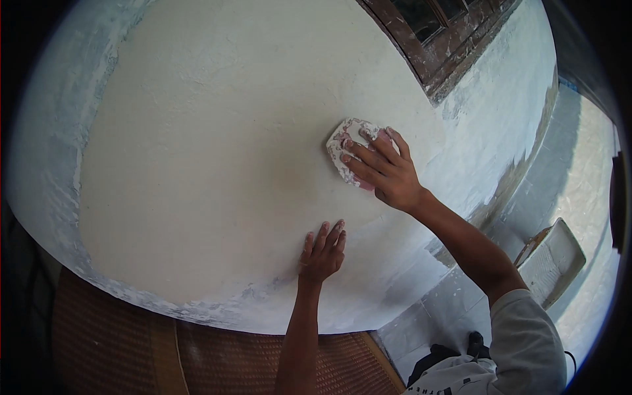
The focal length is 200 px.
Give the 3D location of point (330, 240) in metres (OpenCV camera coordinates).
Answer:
(0.032, 0.081, 0.428)

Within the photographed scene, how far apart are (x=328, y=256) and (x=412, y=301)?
3.523 feet

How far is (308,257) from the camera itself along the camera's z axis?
429mm

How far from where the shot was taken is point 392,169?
0.909 feet

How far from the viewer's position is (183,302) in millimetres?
428

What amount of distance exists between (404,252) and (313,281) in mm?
374

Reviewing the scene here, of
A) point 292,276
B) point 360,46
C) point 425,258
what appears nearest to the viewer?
point 360,46

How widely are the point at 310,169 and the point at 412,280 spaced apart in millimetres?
814

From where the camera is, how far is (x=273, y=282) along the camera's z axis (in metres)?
0.479

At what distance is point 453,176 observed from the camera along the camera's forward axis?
47.2 cm

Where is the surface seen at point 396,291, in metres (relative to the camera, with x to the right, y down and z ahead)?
(0.378, 0.415, 0.828)

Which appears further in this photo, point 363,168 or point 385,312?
point 385,312

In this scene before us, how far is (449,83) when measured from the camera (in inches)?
12.35

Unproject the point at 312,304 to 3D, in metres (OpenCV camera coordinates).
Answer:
(-0.008, 0.226, 0.408)

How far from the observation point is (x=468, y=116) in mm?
361

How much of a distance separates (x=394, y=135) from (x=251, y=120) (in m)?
0.207

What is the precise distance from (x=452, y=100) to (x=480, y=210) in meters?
0.673

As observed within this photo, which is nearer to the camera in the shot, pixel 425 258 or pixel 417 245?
pixel 417 245

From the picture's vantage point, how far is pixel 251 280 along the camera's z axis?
44.8 cm

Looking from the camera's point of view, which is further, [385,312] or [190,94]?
[385,312]

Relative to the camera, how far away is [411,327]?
1.061 m

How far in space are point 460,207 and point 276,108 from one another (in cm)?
69.1

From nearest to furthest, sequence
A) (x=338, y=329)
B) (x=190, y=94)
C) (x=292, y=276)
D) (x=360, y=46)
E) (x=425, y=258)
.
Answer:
(x=190, y=94) < (x=360, y=46) < (x=292, y=276) < (x=425, y=258) < (x=338, y=329)
